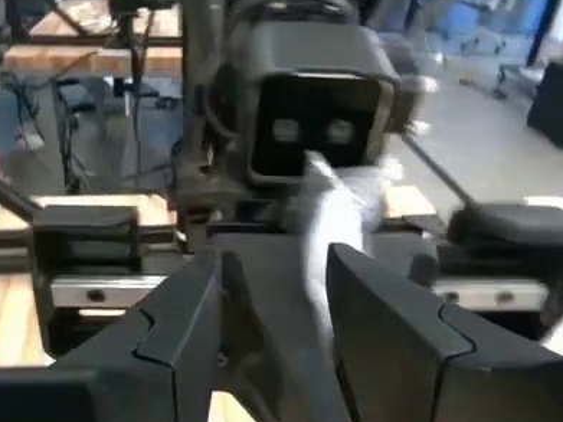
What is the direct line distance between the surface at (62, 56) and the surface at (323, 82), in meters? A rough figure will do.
Roughly 1.50 m.

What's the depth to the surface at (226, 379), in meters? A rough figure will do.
About 0.15 m from the camera.

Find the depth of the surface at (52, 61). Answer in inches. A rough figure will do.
About 55 in from the camera.

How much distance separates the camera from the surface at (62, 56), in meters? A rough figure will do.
Somewhere near 1.39 m.

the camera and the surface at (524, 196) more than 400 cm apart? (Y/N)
N

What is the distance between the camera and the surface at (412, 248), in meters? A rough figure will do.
It's about 0.14 m away.

